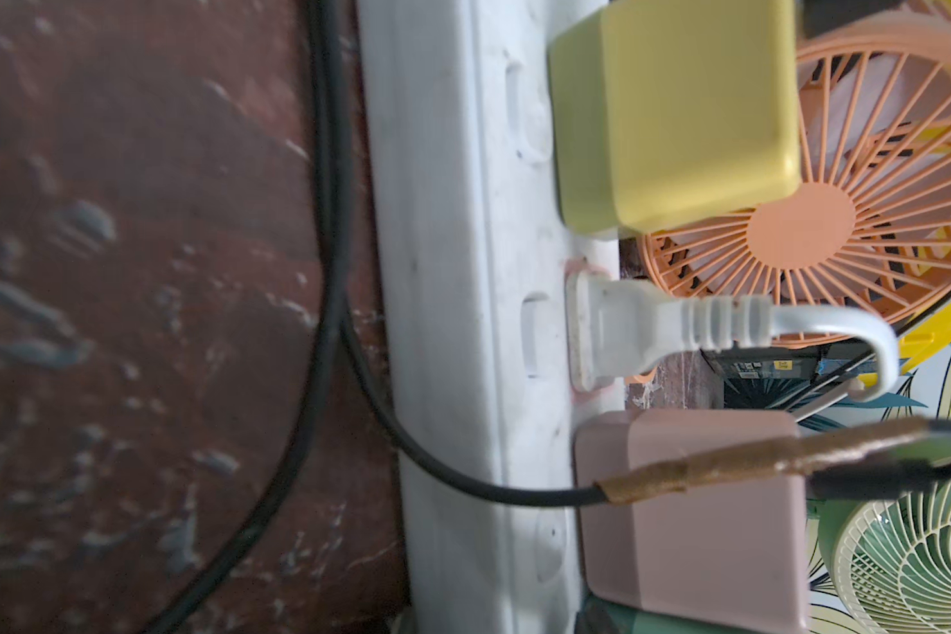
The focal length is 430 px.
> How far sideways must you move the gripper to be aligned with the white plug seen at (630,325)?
3.0 cm to the right
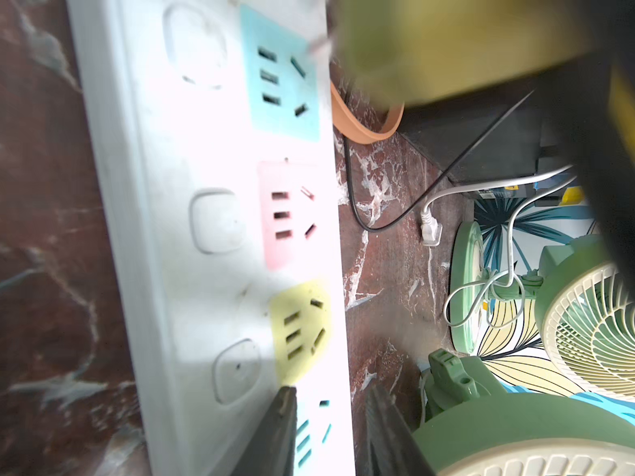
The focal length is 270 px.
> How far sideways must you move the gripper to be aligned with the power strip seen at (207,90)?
3.2 cm to the left
